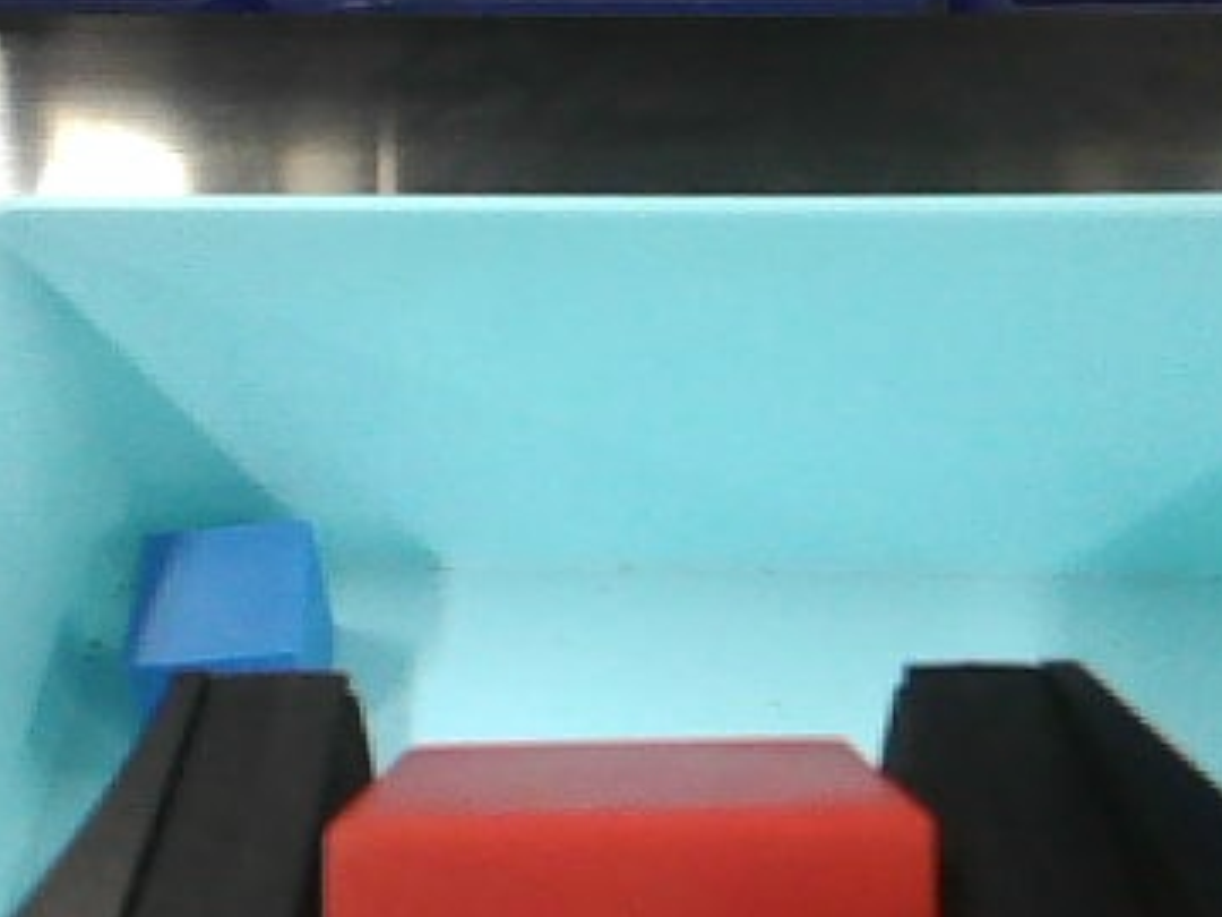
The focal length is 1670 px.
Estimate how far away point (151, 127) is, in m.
0.522
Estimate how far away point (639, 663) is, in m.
0.363
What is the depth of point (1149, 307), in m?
0.331
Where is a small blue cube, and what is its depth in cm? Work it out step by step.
Pixel: (235, 602)
Edges: (133, 623), (323, 586)
Size in the image = sqrt((323 - 133)^2 + (623 - 586)^2) = 194 px
Real size ≈ 3.7 cm
Depth = focal length * real size / size in the image = 1670 * 3.7 / 194 = 31.9 cm
